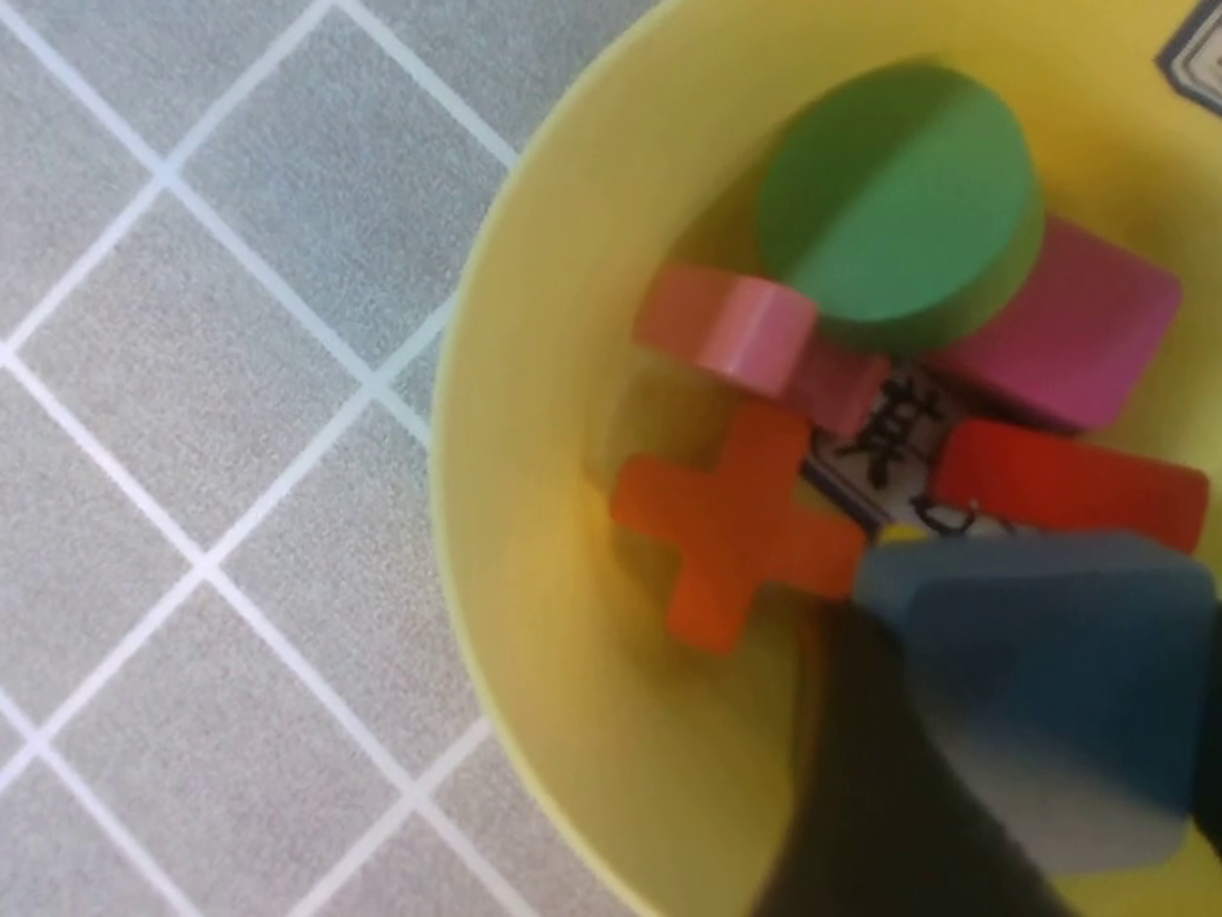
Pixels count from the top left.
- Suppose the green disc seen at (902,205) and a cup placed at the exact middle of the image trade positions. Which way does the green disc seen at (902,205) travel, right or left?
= left
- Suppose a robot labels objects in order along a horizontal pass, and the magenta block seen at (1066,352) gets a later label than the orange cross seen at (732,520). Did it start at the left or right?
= left
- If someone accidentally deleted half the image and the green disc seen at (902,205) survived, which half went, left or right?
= left
